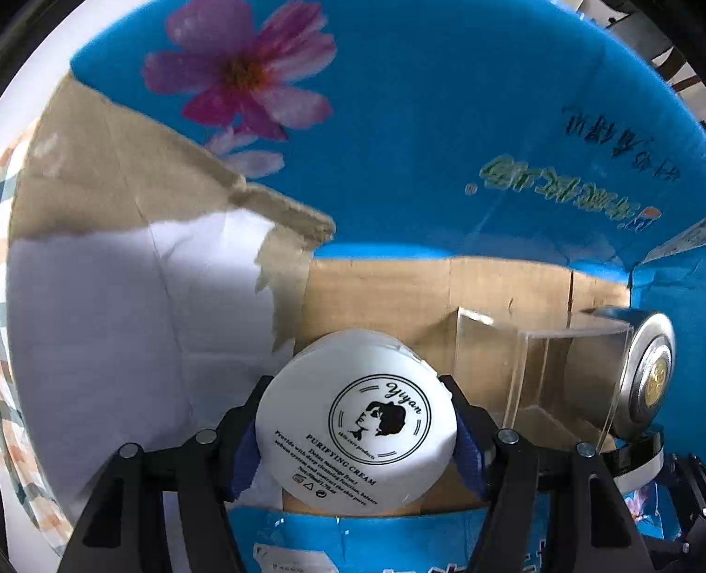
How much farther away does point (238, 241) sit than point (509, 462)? 46 mm
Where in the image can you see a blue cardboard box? (446, 103)
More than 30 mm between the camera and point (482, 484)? yes
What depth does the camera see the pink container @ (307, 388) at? The camera can't see the pink container from here.
